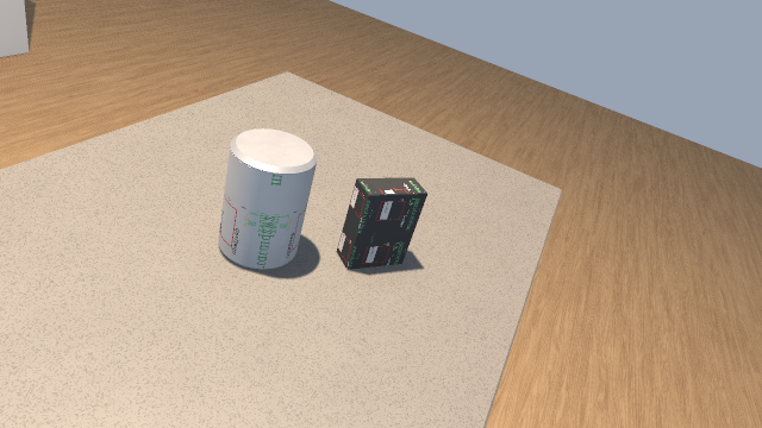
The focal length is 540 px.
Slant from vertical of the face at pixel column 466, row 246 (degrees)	90
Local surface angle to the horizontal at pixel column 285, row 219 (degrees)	90
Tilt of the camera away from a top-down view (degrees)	58
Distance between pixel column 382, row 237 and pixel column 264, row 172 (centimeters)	14.0
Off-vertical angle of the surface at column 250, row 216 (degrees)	0
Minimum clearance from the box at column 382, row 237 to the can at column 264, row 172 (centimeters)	4.1
